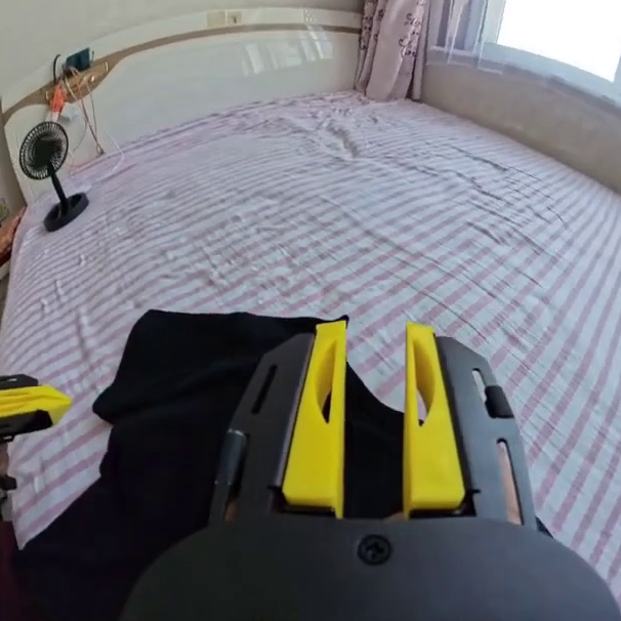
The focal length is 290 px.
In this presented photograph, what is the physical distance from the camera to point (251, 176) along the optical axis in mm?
867

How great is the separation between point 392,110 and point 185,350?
5.699 ft

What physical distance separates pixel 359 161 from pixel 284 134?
1.459 ft

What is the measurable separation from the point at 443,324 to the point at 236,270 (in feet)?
1.313

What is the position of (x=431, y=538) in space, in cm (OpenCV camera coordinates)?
(2.1, 4.3, 4.1)

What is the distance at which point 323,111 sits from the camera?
139.3 centimetres

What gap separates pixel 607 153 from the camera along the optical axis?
2.783ft

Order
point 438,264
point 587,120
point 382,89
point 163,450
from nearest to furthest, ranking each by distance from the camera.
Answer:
point 163,450 < point 438,264 < point 587,120 < point 382,89

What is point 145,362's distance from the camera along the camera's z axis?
1.405 ft

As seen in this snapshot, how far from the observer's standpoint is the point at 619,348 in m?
0.334

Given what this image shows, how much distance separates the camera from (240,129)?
1247 millimetres

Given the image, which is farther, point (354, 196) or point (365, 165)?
point (365, 165)

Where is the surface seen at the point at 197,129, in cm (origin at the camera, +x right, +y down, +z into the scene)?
(-62.6, -92.3, 131.3)

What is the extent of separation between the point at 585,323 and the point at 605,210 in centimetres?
81.1

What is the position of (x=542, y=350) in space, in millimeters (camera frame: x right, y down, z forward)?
(373, 62, 364)

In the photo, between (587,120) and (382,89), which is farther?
(382,89)

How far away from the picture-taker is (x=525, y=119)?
1.168 metres

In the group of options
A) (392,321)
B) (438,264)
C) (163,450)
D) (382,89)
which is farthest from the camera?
(382,89)

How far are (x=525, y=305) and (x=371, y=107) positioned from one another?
1613mm

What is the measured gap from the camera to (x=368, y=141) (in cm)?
105.0

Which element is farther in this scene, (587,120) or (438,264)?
(587,120)

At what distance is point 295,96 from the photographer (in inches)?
64.30

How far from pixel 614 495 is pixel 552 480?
0.118 m
